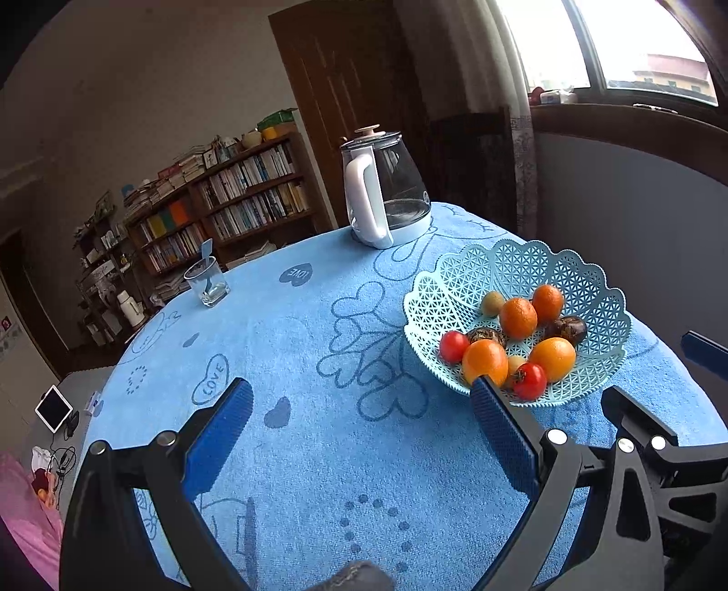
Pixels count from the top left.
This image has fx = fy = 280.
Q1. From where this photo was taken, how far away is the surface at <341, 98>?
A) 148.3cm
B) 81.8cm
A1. A) 148.3cm

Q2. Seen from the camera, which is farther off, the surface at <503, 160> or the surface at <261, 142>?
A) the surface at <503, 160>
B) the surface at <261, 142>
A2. B) the surface at <261, 142>

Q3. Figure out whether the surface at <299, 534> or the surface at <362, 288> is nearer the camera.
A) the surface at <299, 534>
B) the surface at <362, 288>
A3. A) the surface at <299, 534>

